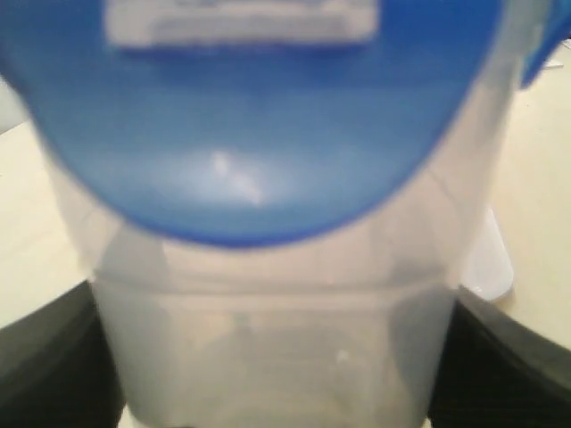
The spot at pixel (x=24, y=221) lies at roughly 328 millimetres from the camera.
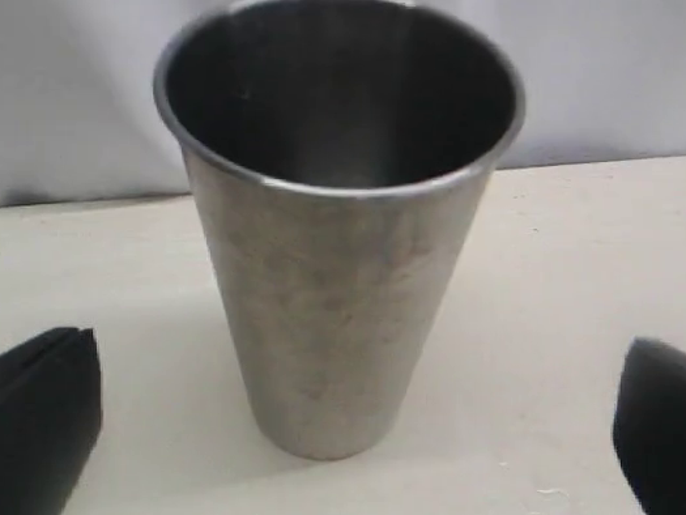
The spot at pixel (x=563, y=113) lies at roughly 341 millimetres from the camera.
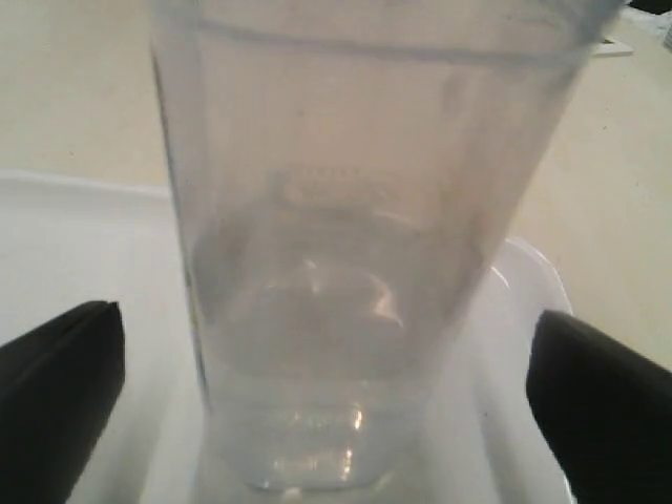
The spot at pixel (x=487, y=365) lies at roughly 175 millimetres from the camera.
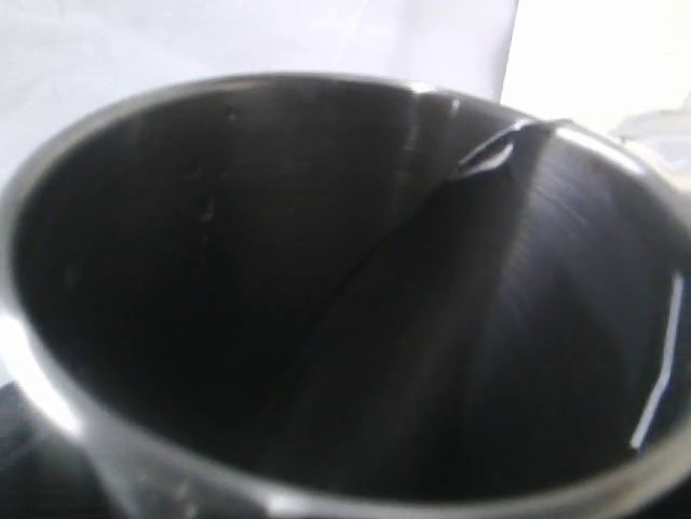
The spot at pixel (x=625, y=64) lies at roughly 386 millimetres from the camera.
